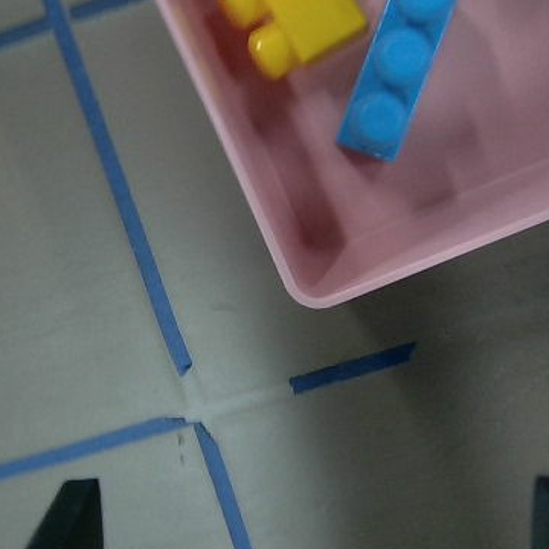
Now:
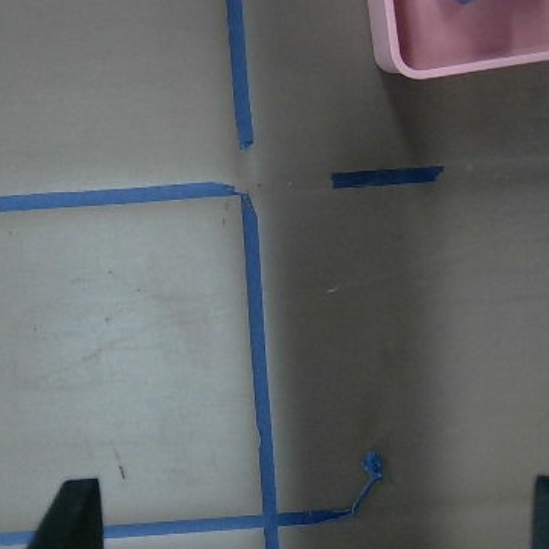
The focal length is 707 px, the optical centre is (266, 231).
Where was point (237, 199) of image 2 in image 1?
[190, 429]
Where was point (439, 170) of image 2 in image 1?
[411, 346]
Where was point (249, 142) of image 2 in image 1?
[187, 365]
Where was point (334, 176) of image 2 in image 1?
[293, 380]
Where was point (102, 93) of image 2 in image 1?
[17, 349]
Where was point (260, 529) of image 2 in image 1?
out of view
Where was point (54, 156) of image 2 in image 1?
out of view
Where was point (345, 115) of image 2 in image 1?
[286, 310]
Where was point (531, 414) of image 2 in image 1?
out of view
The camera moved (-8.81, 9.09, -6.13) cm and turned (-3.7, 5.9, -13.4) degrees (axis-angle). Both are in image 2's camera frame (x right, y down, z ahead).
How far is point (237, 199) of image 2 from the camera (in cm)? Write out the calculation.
Match in image 1: (190, 429)
Lens distortion: small
Corrected for the turn = (190, 429) rotated by (3.7, -5.9, 13.4) degrees = (79, 353)
Disparity in x = 79 − 237 = -158 px
Pixels from centre = 79 − 266 = -187 px
Depth = (focal length × move right − pixels from centre × move ahead) / disparity = (707 × (-8.81) − (-187) × (-6.13)) / (-158) = (-6228.67 − 1146.31) / (-158) = -7374.98 / (-158) = 46.7 cm
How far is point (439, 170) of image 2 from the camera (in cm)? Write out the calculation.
Match in image 1: (411, 346)
Lens distortion: small
Corrected for the turn = (411, 346) rotated by (3.7, -5.9, 13.4) degrees = (312, 320)
Disparity in y = 320 − 170 = 150 px
Pixels from centre = 320 − 231 = 89 px
Depth = (focal length × move down − pixels from centre × move ahead) / disparity = (707 × 9.09 − 89 × (-6.13)) / 150 = (6426.63 − (-545.57)) / 150 = 6972.2 / 150 = 46.5 cm
